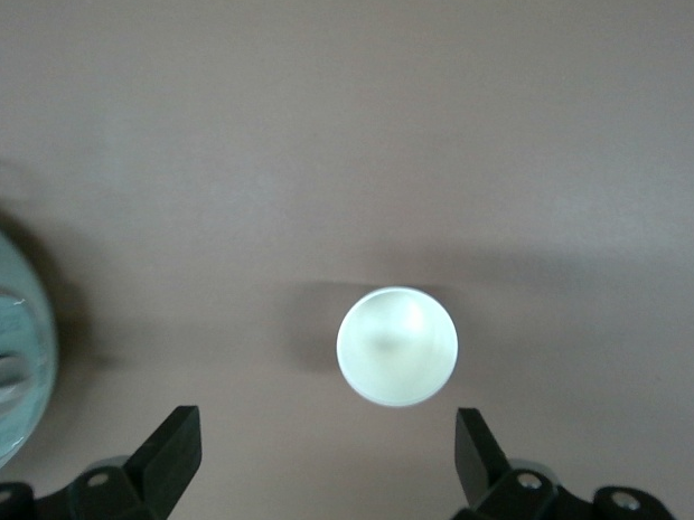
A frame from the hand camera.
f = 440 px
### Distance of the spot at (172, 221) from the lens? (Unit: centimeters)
35.3 centimeters.

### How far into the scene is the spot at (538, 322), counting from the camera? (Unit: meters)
0.355 meters.

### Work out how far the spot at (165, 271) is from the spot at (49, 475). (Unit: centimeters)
20.6 centimeters.

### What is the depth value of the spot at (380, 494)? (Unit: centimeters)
36.8 centimeters.

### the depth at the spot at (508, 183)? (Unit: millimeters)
347 millimeters.

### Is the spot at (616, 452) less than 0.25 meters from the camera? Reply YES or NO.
NO.

